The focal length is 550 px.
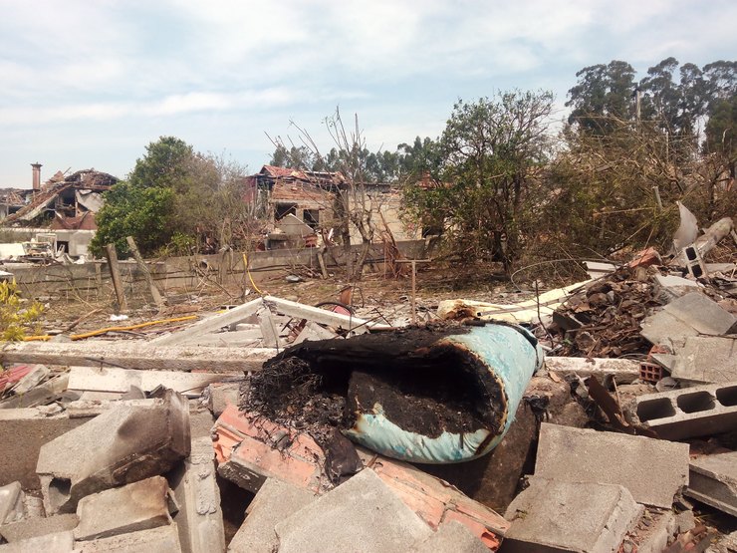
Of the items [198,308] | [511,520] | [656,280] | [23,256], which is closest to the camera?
[511,520]

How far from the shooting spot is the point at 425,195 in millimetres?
13711

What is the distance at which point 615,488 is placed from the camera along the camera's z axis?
8.10ft

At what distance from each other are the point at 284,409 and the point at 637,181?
11.0 m

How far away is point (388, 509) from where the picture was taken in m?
2.39

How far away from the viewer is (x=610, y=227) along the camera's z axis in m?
11.7

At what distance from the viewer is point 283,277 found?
16078 millimetres

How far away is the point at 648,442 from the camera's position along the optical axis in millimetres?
2877

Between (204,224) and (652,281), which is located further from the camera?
(204,224)

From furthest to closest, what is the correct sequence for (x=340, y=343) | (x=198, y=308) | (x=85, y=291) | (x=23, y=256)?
1. (x=23, y=256)
2. (x=85, y=291)
3. (x=198, y=308)
4. (x=340, y=343)

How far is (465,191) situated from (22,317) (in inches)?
399

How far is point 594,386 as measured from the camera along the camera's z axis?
3.39 meters

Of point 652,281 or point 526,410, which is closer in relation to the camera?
point 526,410

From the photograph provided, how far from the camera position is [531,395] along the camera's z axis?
332cm

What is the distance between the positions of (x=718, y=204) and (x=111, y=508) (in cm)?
1222

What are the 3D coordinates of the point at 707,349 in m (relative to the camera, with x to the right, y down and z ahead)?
(2.40, 0.51, 3.86)

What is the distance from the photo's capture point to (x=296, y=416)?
3.15 metres

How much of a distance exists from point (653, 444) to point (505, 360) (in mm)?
883

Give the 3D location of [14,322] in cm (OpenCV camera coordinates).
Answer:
(-314, 41, 484)

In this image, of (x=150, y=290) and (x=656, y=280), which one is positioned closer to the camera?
(x=656, y=280)

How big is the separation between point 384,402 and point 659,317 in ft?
10.7

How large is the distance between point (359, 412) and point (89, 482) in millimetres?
1350

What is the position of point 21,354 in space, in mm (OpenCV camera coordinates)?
(-2847, 637, 4480)
